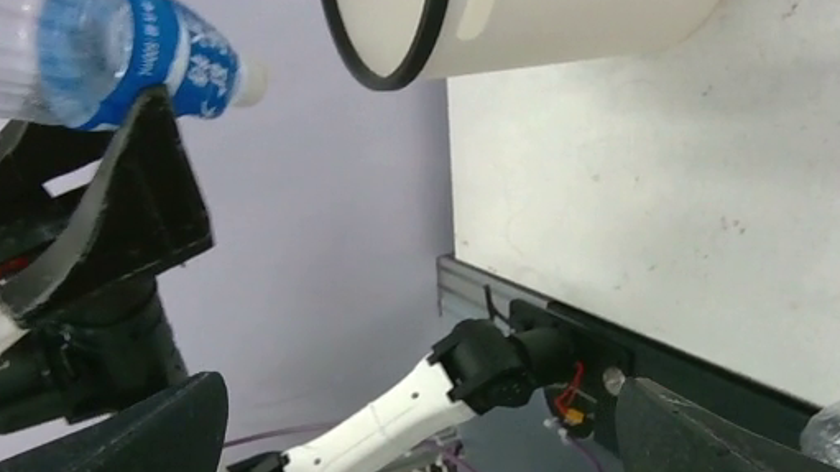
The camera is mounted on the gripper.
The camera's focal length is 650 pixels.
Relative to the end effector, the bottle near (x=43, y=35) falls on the left.
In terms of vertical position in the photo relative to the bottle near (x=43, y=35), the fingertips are further down.
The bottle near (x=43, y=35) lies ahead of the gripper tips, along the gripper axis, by 13.4 centimeters.
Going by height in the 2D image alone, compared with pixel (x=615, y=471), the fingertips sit higher.
